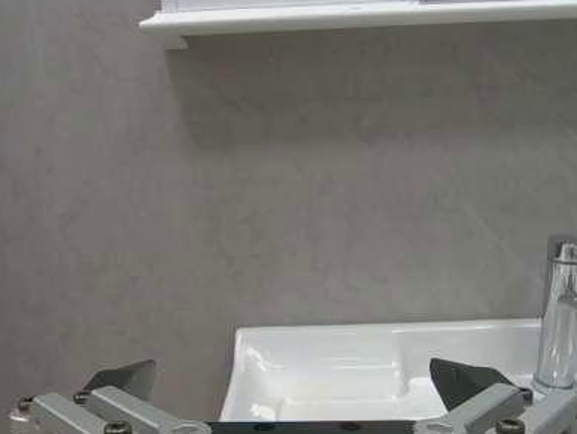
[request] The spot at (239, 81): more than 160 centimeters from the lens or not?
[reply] No
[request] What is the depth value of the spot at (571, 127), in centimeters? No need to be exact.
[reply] 75 centimeters
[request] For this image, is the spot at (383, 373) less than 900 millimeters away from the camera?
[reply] Yes
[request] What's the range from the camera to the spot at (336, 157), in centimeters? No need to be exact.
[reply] 75 centimeters
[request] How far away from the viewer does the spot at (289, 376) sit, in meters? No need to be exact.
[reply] 0.73 meters
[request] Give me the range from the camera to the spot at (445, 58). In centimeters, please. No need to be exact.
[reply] 74 centimeters
